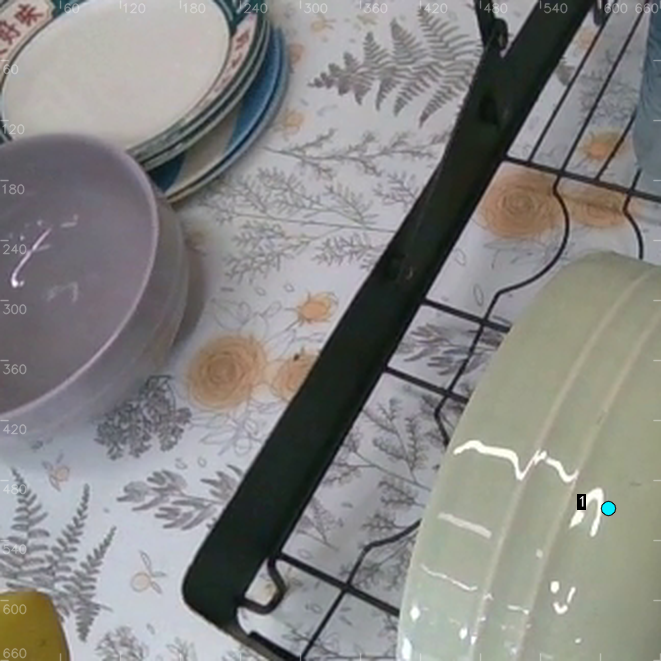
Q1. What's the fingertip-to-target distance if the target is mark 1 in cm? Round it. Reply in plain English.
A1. Around 9 cm to mark 1.

